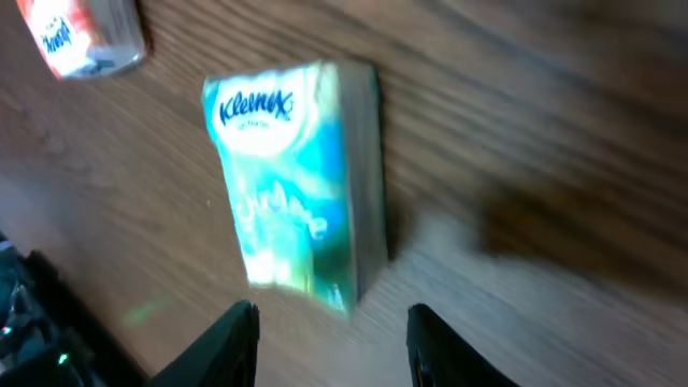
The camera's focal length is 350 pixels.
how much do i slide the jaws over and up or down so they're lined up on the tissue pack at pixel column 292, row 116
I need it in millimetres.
Left by 12 mm; up by 52 mm.
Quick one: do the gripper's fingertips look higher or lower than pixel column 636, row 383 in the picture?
Higher.
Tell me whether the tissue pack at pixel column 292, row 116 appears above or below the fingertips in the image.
Above.
